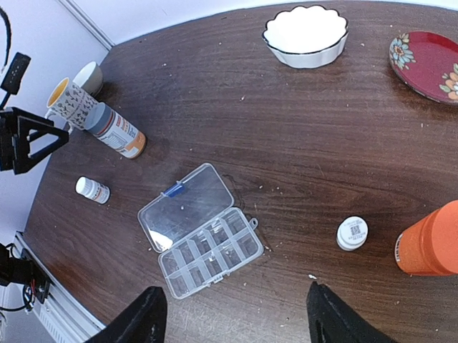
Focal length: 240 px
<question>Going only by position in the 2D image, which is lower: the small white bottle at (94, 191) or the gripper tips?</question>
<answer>The gripper tips are lower in the 2D image.</answer>
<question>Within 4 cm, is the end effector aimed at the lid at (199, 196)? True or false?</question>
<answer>false</answer>
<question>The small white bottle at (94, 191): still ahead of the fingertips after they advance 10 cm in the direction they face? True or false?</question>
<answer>true</answer>
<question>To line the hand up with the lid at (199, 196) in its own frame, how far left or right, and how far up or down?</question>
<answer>You'd move 4.7 cm left and 7.5 cm down.</answer>
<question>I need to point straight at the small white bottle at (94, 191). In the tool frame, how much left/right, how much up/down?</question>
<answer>Move 24.1 cm left and 9.6 cm down.</answer>
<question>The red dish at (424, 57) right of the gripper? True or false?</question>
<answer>true</answer>
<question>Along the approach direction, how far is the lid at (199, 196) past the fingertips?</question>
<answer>It's 21.8 cm.</answer>
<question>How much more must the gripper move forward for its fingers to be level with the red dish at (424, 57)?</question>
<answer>Roughly 25.1 cm ahead of the tips.</answer>
